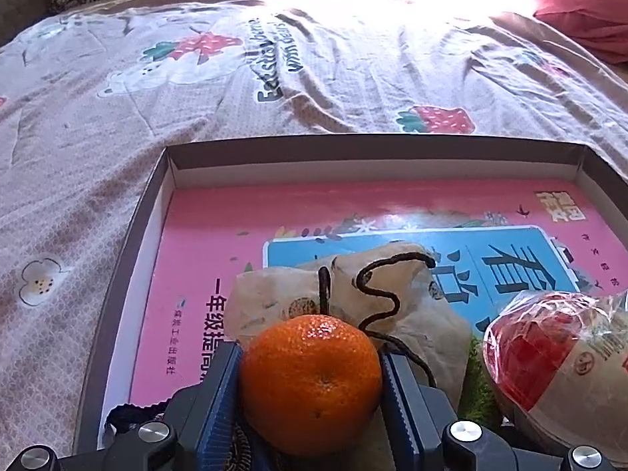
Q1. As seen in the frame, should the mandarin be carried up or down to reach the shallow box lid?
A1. up

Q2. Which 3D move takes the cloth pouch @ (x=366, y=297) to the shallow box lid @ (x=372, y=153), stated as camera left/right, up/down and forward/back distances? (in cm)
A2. right 2.1 cm; up 7.4 cm; forward 12.8 cm

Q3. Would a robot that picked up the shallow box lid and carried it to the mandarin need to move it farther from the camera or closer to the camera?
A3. closer

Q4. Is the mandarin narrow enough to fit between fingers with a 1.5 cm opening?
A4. no

